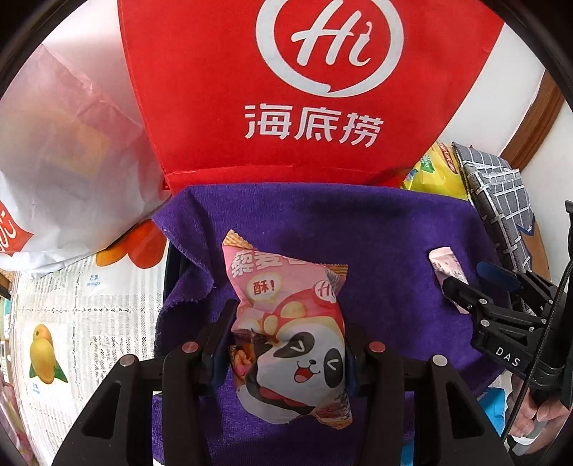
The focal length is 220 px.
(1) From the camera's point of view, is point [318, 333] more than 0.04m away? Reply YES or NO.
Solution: YES
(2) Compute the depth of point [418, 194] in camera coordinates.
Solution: about 0.190m
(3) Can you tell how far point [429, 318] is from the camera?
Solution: about 0.162m
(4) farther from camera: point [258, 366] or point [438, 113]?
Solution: point [438, 113]
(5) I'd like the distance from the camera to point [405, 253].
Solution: about 0.188m
